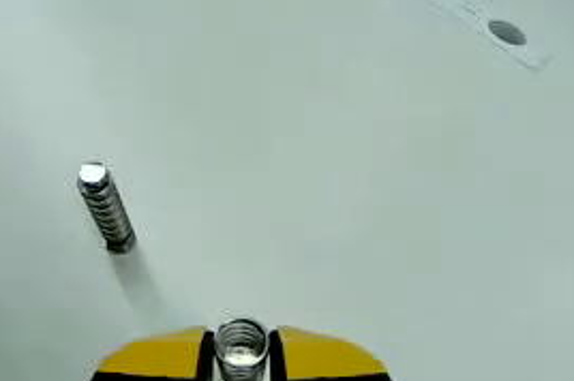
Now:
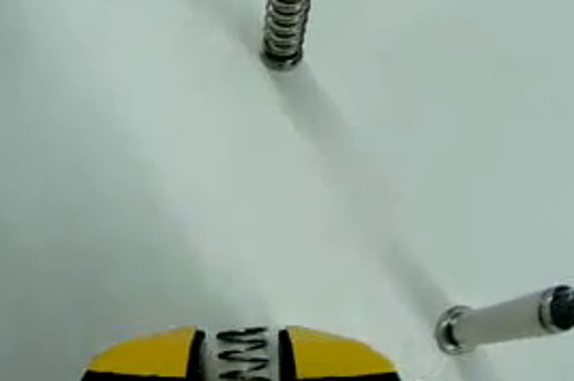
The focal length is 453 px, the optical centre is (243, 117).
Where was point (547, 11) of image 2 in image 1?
[508, 259]
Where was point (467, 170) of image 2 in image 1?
out of view
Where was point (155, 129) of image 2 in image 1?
out of view
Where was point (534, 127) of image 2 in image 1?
out of view
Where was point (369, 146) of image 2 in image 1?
out of view
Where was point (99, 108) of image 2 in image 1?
out of view
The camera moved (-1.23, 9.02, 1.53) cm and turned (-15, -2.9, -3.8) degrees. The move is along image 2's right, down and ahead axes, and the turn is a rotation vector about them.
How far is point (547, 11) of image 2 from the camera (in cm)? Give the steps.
Same point in image 1: (508, 259)
Lens distortion: too large to triangulate
Estimated depth ≈ 20.3 cm
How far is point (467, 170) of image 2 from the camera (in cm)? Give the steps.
Same point in image 1: out of view, so can't triangulate
Estimated depth ≈ 15.6 cm
